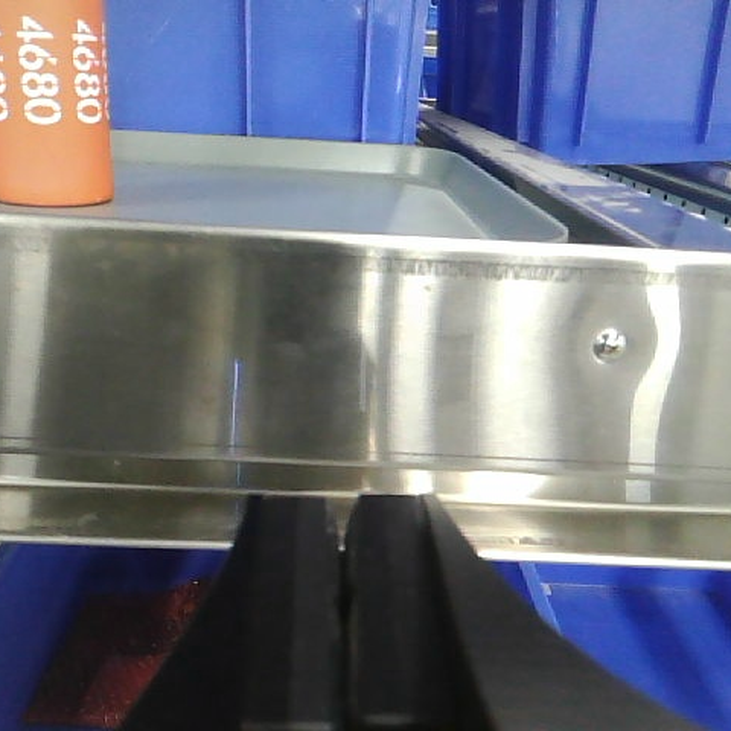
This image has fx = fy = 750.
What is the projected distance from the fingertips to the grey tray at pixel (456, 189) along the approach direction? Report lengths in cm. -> 29.3 centimetres
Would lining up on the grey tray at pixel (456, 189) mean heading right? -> yes
